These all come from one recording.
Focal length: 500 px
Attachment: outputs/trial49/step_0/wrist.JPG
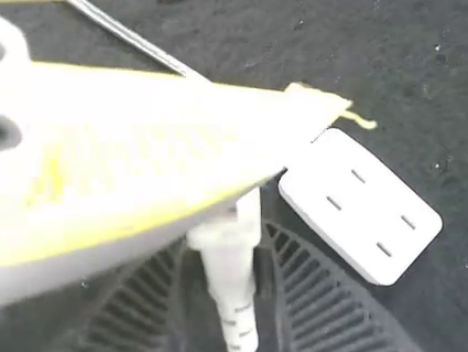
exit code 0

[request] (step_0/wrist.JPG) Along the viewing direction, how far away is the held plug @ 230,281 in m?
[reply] Close to 0.114m.
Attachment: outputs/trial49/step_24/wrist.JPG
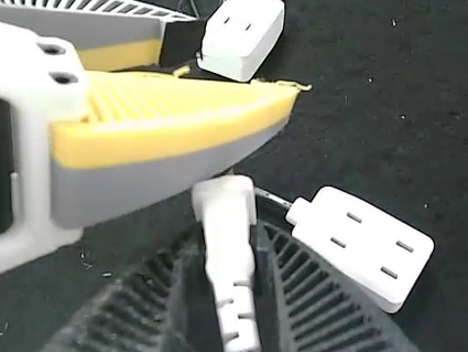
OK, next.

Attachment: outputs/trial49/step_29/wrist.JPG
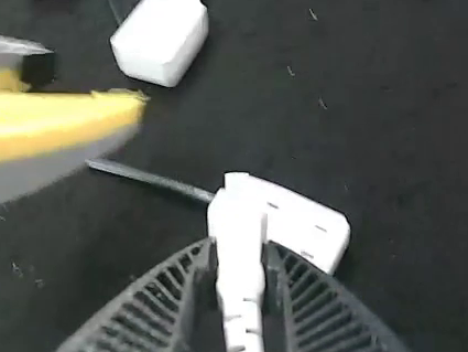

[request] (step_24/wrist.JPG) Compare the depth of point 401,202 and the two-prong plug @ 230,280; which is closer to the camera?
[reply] That's the two-prong plug @ 230,280.
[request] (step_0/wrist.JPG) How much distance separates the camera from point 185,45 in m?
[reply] Roughly 0.180m from the viewpoint.
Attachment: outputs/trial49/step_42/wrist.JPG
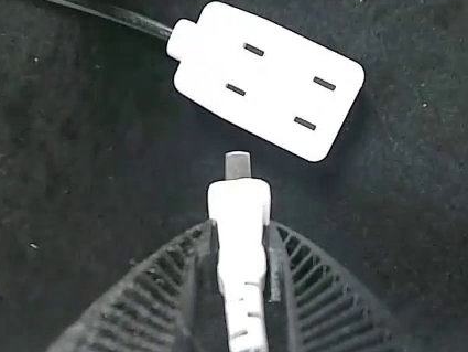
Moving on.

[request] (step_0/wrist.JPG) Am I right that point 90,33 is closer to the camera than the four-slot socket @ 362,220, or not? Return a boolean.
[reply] false
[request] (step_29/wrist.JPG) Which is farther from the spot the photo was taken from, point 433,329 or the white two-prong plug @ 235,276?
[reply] Point 433,329.
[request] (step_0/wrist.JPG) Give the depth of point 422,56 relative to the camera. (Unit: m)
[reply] I'd estimate 0.184m.
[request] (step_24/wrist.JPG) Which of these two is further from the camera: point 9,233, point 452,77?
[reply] It would be point 452,77.
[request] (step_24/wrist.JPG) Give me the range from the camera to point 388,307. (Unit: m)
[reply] That's 0.180m.
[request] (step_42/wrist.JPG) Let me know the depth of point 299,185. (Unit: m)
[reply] About 0.156m from the camera.
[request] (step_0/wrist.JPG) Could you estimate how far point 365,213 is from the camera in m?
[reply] I'd estimate 0.154m.
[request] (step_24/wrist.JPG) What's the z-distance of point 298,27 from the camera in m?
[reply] That's 0.266m.
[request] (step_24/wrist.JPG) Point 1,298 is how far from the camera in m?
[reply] Somewhere near 0.213m.
